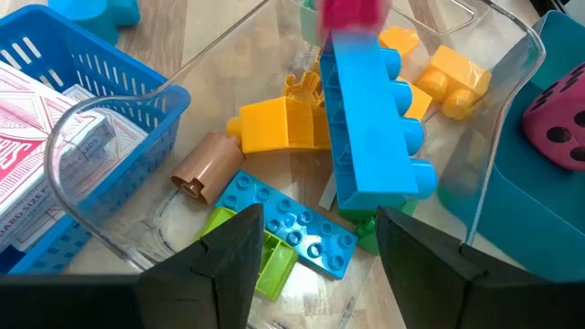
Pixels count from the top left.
Report the depth value at the bright blue brick seen at x=324, y=242.
1. 20.0 centimetres
2. 9.5 centimetres
Answer: 1
In the left-right direction, how far is the bright blue brick seen at x=324, y=242 from the fingers?
Answer: right: 1.0 centimetres
For pointing straight at the bright blue brick seen at x=324, y=242, is the needed shift up or down in the camera frame?
1. up
2. down
Answer: 2
